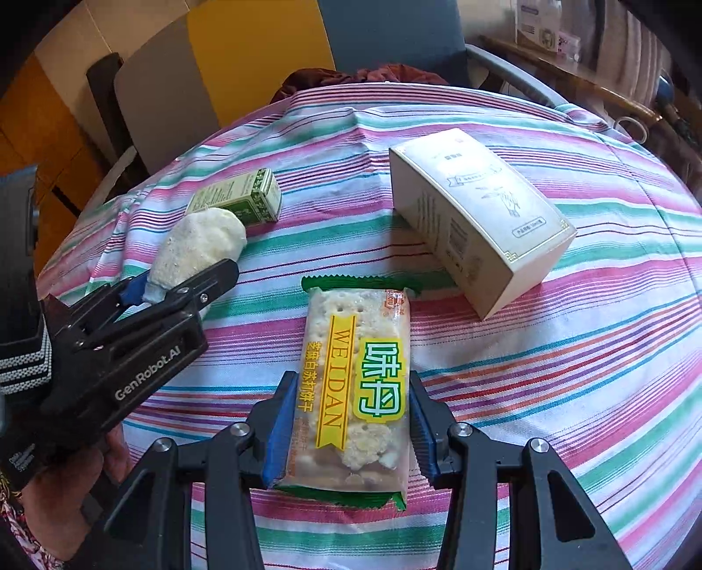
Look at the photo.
In this image, the depth of the spot at pixel (x=293, y=418) is roughly 3.9 inches.
The distance between the lens and the white box at pixel (x=478, y=219) is 3.9 inches.
The cracker packet at pixel (x=356, y=386) appears at a camera distance of 4.1 inches.
Seen from the camera, the spot at pixel (x=569, y=351) lies at a depth of 4.3 inches.
The white box at pixel (x=478, y=219) and the spot at pixel (x=569, y=351) sit about 3.6 inches from each other.
Between the spot at pixel (x=432, y=365) and the spot at pixel (x=329, y=174), the one more in the foreground is the spot at pixel (x=432, y=365).
Out of the spot at pixel (x=314, y=174) and the spot at pixel (x=471, y=441), closest to the camera is the spot at pixel (x=471, y=441).
The camera sees the spot at pixel (x=355, y=519) at a depth of 3.8 inches.
